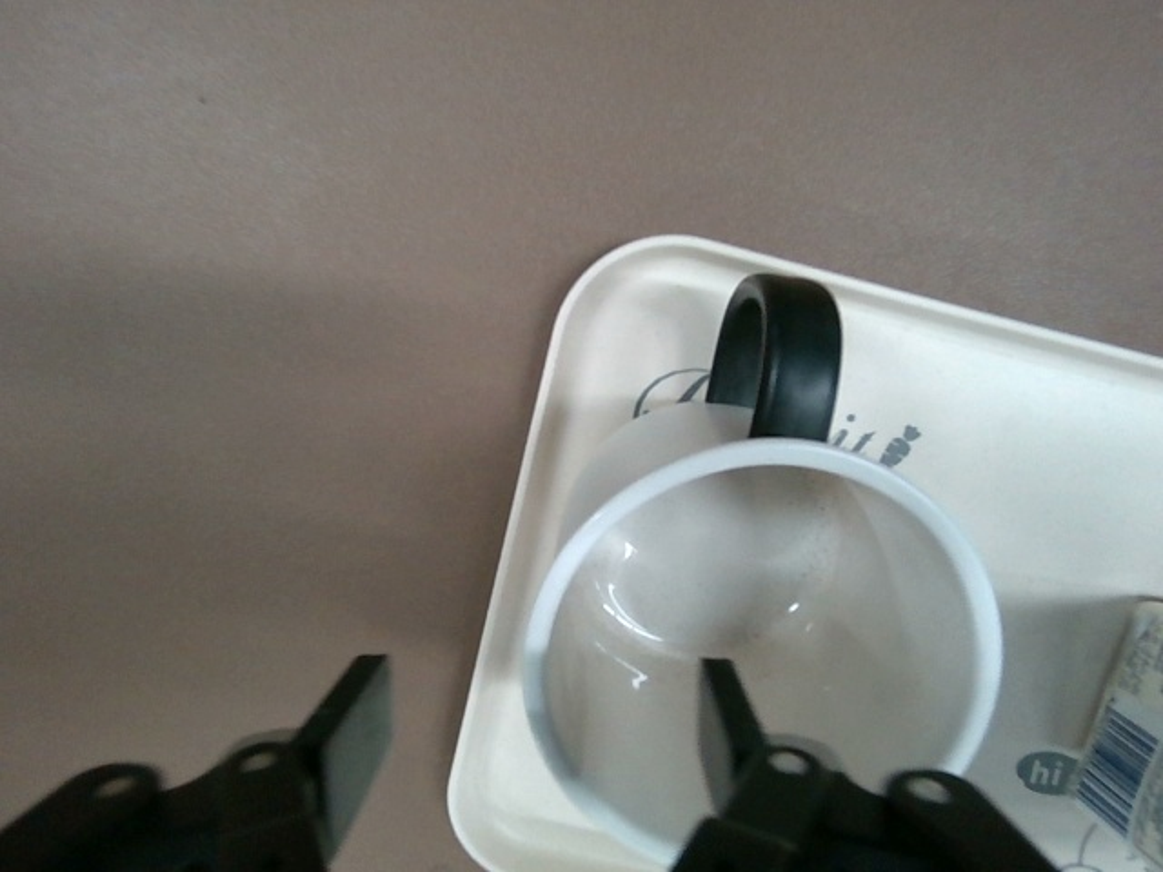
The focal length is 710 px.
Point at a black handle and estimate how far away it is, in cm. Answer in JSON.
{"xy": [776, 353], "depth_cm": 13.2}
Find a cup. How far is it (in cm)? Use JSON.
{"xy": [724, 536], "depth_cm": 21.2}
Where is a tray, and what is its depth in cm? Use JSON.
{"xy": [1027, 426], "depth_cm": 21.2}
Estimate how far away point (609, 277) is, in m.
0.199
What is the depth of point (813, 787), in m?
0.105
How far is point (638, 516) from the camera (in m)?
0.212
